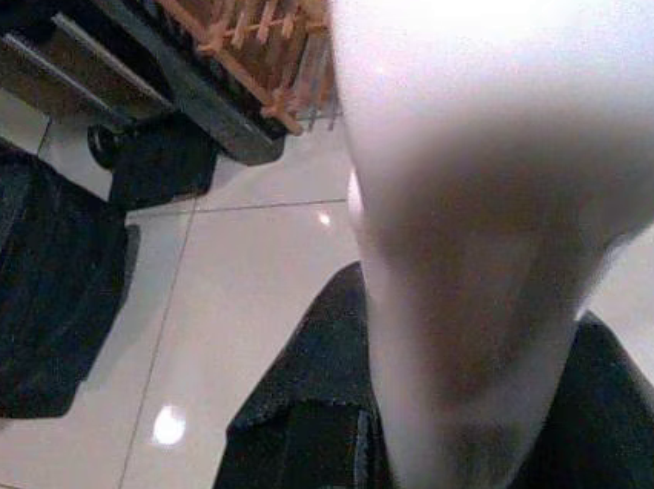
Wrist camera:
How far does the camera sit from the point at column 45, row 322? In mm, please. Around 1142 mm.
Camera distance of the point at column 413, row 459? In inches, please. Estimated at 2.6 in.
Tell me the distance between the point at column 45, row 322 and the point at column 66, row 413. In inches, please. Approximately 7.5 in.
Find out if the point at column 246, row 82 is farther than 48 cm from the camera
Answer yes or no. yes
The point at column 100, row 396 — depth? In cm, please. Around 117.7 cm.
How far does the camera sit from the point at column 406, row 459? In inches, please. I'd estimate 2.6 in.
